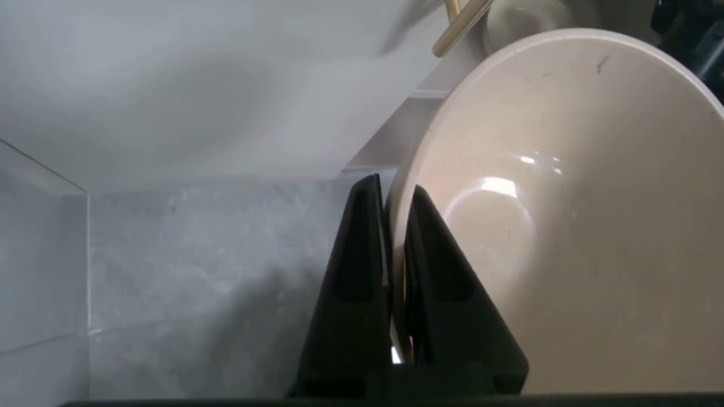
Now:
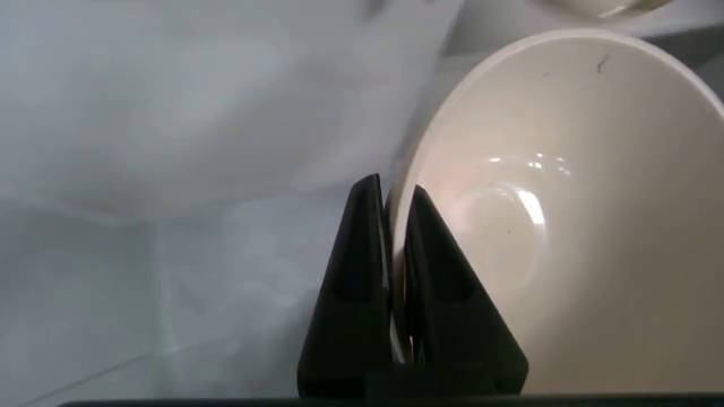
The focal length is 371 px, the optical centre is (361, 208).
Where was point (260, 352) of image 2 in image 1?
[192, 336]
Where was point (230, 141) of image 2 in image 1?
[229, 130]
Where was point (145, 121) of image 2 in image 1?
[174, 102]
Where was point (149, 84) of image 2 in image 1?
[203, 75]
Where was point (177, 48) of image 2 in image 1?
[243, 54]
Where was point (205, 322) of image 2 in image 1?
[135, 304]
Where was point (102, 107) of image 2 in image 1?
[150, 86]
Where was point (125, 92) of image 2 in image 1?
[178, 77]
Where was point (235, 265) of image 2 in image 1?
[175, 249]
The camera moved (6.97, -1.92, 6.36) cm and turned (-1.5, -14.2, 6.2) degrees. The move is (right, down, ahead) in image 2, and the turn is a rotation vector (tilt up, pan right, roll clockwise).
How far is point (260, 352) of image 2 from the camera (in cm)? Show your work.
In image 1: (192, 336)
Lens distortion: small
Corrected for the turn = (192, 336) rotated by (1.5, 14.2, -6.2) degrees = (307, 328)
Disparity in x = 307 - 260 = 47 px
Pixels from centre = 307 - 361 = -54 px
Depth = (focal length · move right - pixels from centre · move ahead) / disparity = (371 · 6.97 - (-54) · 6.36) / 47 = (2585.87 - (-343.44)) / 47 = 2929.31 / 47 = 62.3 cm
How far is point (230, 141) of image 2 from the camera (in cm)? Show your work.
In image 1: (229, 130)
Lens distortion: small
Corrected for the turn = (229, 130) rotated by (1.5, 14.2, -6.2) degrees = (318, 134)
Disparity in x = 318 - 230 = 88 px
Pixels from centre = 318 - 361 = -43 px
Depth = (focal length · move right - pixels from centre · move ahead) / disparity = (371 · 6.97 - (-43) · 6.36) / 88 = (2585.87 - (-273.48)) / 88 = 2859.35 / 88 = 32.5 cm
